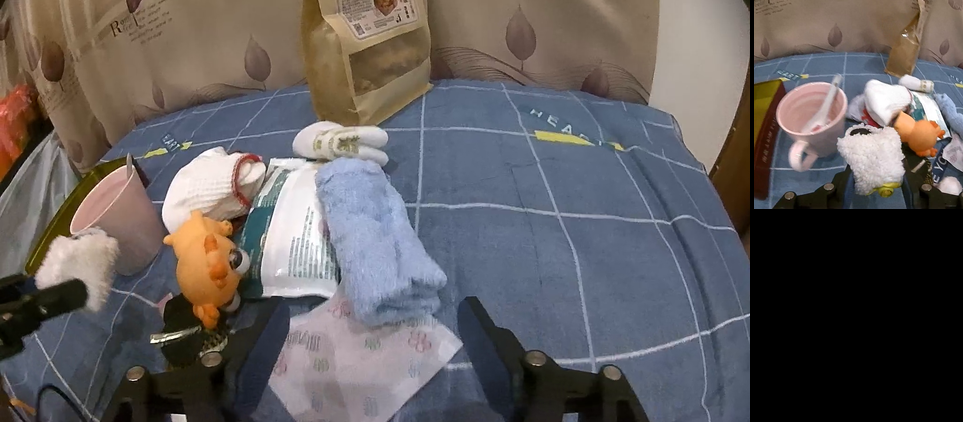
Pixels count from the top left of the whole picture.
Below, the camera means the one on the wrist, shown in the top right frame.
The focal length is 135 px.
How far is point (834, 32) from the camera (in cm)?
37.0
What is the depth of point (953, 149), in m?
0.213
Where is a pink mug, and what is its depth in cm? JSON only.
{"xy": [812, 114], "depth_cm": 20.2}
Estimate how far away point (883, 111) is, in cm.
20.2
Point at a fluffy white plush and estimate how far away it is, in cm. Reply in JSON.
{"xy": [873, 158], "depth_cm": 10.0}
